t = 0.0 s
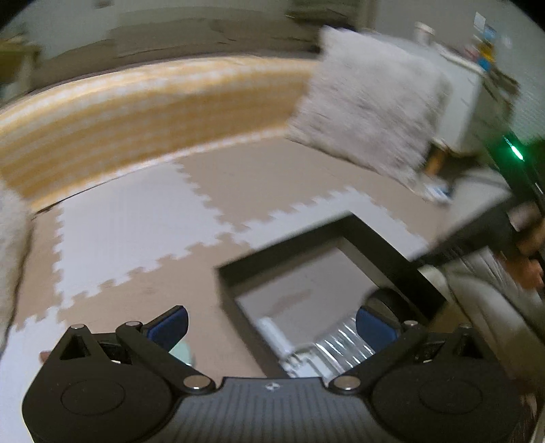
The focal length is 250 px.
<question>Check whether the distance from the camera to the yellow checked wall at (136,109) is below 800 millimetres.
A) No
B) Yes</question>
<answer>B) Yes</answer>
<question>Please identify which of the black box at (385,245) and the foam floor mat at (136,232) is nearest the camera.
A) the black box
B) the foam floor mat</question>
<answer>A) the black box</answer>
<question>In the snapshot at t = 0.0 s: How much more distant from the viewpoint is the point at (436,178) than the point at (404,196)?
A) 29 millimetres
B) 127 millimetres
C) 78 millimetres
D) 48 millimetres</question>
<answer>B) 127 millimetres</answer>
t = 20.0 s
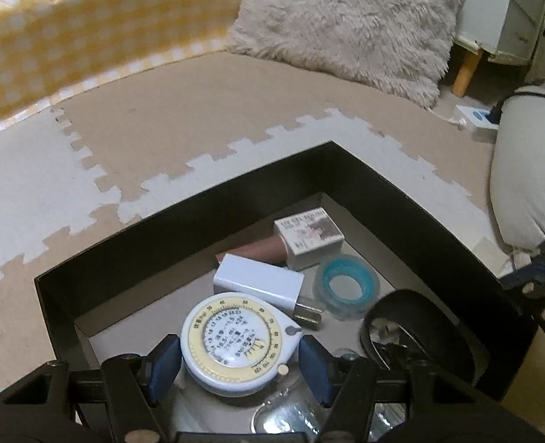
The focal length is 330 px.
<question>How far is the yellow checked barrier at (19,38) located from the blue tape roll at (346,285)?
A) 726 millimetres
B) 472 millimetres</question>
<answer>B) 472 millimetres</answer>
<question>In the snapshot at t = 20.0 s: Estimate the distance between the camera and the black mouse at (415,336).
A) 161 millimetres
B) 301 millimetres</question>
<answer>A) 161 millimetres</answer>
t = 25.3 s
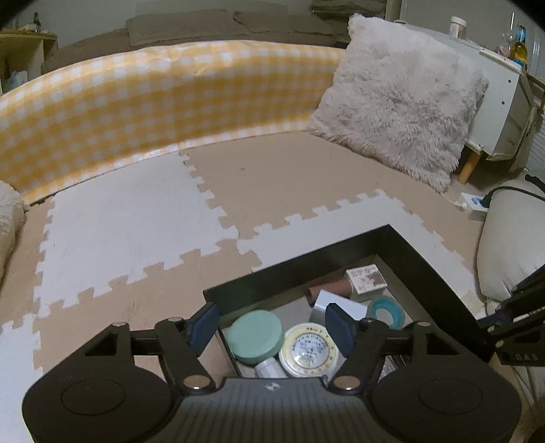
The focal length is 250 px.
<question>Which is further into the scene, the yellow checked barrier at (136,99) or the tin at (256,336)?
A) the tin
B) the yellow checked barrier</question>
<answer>B) the yellow checked barrier</answer>
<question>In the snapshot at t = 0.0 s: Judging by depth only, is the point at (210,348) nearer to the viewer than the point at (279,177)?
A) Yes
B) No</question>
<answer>A) Yes</answer>
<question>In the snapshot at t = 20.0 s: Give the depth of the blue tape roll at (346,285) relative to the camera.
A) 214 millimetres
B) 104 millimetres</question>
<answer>A) 214 millimetres</answer>
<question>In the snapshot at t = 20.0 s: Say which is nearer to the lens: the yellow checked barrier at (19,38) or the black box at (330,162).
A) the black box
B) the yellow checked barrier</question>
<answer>A) the black box</answer>
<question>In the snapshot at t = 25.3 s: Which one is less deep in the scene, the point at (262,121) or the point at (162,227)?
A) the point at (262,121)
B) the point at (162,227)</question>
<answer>B) the point at (162,227)</answer>
